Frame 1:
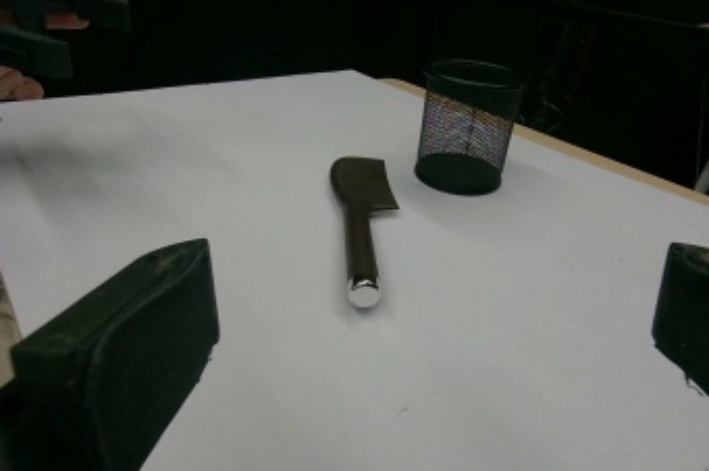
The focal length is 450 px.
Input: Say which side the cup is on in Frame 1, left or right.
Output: right
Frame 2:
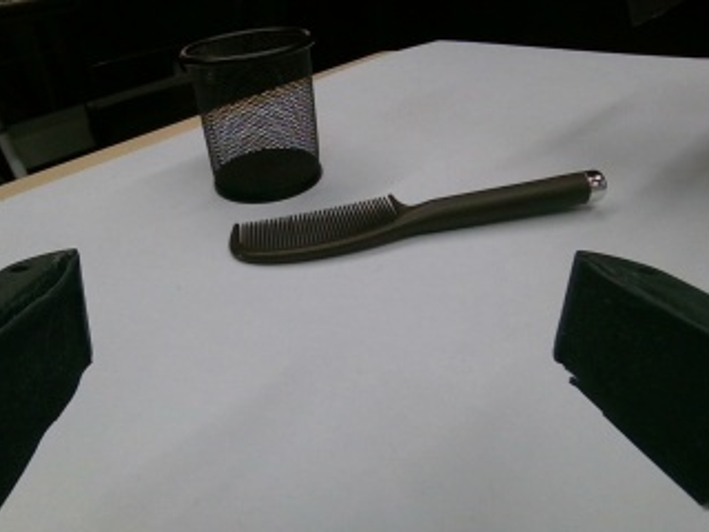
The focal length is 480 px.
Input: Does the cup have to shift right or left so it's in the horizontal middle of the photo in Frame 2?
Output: right
